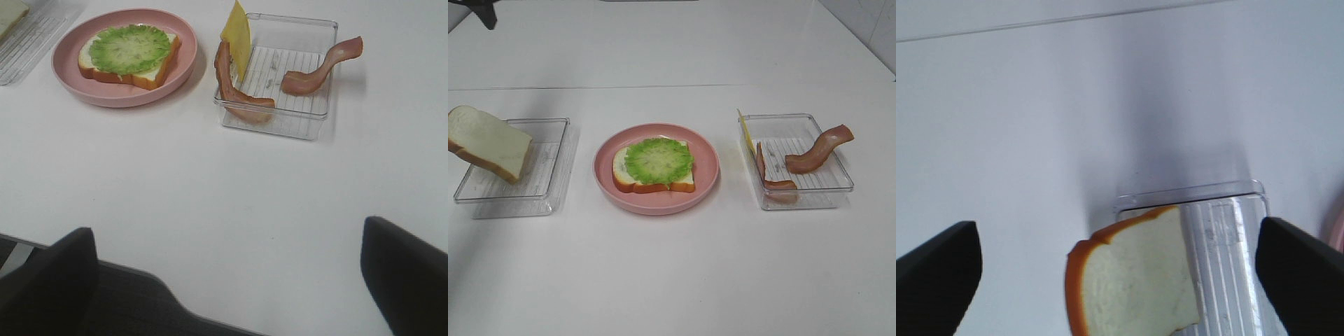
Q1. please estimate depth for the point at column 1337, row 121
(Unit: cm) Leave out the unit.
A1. 35.2

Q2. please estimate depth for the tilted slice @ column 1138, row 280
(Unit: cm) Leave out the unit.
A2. 27.6

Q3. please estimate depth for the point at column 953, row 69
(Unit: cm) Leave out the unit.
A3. 35.4

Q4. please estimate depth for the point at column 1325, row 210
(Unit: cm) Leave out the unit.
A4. 34.8

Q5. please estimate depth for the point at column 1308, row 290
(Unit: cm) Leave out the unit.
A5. 9.3

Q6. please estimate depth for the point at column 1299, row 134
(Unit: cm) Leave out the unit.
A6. 35.2

